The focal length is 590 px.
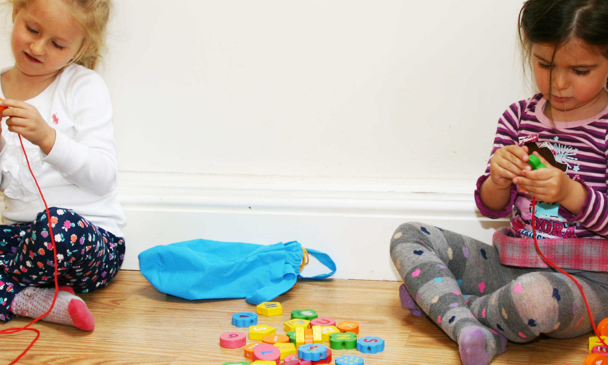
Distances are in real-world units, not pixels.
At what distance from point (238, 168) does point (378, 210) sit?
1.19ft

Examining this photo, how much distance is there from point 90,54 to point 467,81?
87 cm

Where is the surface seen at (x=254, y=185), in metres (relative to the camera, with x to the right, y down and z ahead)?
(-0.12, 0.01, 1.42)

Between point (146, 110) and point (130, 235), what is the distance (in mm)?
313

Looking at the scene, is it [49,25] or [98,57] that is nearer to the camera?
[49,25]

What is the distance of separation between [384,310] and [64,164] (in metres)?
0.69

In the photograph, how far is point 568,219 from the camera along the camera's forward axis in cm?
108

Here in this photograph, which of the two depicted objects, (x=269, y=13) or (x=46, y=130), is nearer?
(x=46, y=130)

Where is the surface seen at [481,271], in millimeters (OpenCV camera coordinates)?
(350, 176, 1173)

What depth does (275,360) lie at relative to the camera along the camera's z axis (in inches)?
35.1

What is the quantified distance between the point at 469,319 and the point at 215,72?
32.9 inches

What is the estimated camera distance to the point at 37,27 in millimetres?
1156

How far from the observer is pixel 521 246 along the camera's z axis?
112cm

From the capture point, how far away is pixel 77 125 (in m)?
1.24

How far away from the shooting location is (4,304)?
1074mm

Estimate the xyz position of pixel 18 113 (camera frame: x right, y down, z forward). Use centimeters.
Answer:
(-51, -12, 104)

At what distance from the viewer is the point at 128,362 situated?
886 millimetres

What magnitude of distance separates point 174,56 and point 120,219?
415 mm

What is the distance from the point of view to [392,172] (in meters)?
1.41

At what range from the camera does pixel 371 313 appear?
1151mm

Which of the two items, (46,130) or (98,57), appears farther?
(98,57)
